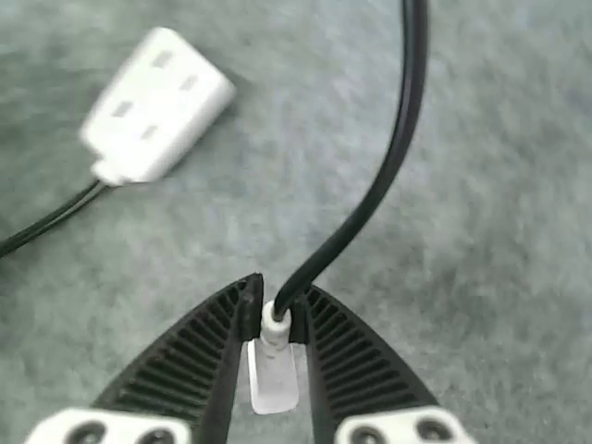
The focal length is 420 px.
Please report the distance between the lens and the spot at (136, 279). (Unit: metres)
0.17

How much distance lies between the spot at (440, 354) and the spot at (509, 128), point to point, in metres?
0.10

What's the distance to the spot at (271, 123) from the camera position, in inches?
7

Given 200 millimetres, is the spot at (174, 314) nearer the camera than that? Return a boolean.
True

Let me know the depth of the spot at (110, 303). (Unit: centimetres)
17

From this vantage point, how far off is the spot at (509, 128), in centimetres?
18

